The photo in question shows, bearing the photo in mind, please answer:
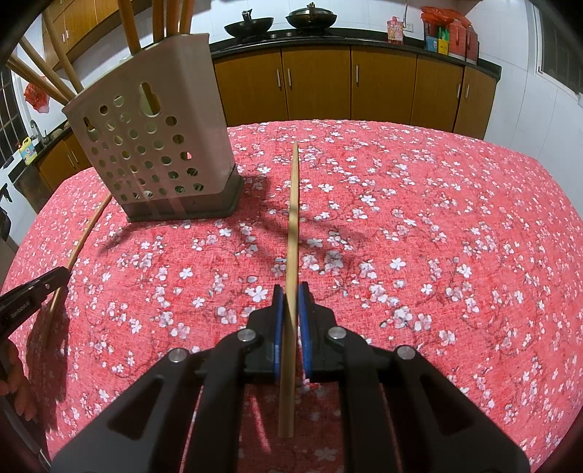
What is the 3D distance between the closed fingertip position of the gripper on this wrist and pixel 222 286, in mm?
46

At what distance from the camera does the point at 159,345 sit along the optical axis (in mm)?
112

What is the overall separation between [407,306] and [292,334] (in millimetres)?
70

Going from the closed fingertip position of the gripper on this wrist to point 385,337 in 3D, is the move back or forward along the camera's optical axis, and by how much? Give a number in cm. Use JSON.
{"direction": "back", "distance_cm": 2.3}

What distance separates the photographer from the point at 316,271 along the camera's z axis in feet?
0.456

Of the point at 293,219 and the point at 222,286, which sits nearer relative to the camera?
the point at 222,286

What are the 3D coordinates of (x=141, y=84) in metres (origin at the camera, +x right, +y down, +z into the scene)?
(-0.091, -0.093, 0.089)

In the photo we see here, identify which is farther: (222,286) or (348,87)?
(348,87)

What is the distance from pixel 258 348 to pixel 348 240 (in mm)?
102

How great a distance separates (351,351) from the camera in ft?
0.226

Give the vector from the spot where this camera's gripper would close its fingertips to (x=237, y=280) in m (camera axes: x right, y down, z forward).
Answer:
(-0.035, -0.009, 0.011)

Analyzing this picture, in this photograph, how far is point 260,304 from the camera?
0.128m

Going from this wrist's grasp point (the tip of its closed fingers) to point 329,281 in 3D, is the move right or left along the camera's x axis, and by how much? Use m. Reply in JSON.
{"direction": "right", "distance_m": 0.023}

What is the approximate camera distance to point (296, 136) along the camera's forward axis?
262mm

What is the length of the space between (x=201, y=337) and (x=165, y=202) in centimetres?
11.9

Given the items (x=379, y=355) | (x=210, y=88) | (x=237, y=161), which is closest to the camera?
(x=379, y=355)

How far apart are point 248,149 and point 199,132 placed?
5.16 inches

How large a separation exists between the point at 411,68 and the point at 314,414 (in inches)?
59.54

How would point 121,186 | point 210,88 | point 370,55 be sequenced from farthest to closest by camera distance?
point 370,55 → point 121,186 → point 210,88

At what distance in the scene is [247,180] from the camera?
209mm

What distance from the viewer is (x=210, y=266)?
0.149 m

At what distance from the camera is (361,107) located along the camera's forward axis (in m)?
1.129

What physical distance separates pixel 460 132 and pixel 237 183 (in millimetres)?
1759

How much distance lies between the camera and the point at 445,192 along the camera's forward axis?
18.0 cm

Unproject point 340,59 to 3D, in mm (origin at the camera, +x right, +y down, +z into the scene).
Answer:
(270, -963, 908)

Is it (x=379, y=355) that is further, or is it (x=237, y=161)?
(x=237, y=161)

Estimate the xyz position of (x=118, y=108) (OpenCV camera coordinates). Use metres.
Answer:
(-0.116, -0.087, 0.098)
